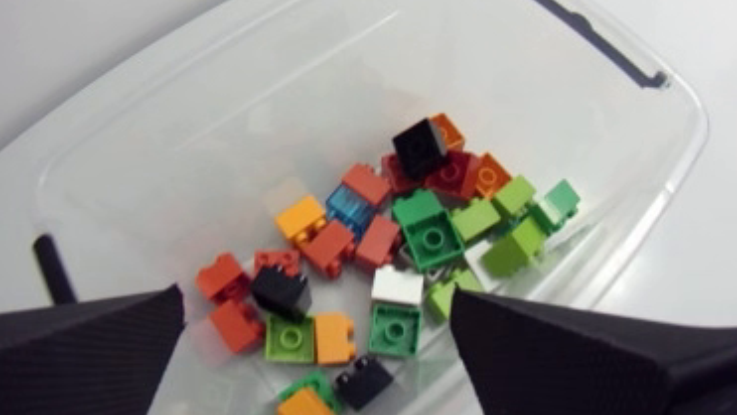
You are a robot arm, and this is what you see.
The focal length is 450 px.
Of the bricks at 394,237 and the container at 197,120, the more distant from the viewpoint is the bricks.
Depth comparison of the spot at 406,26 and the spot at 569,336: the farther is the spot at 406,26.
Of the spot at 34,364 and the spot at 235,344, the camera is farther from the spot at 235,344.
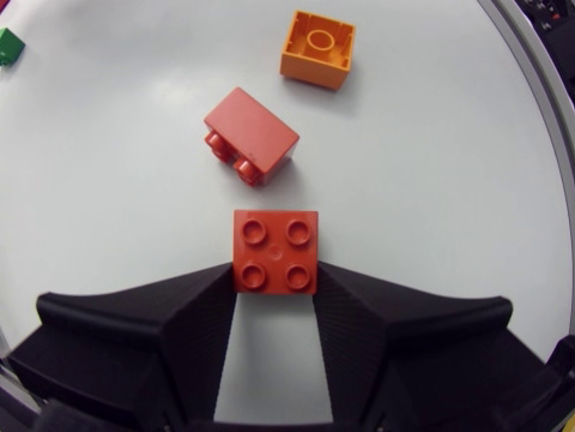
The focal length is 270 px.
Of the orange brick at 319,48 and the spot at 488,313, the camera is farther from the orange brick at 319,48.
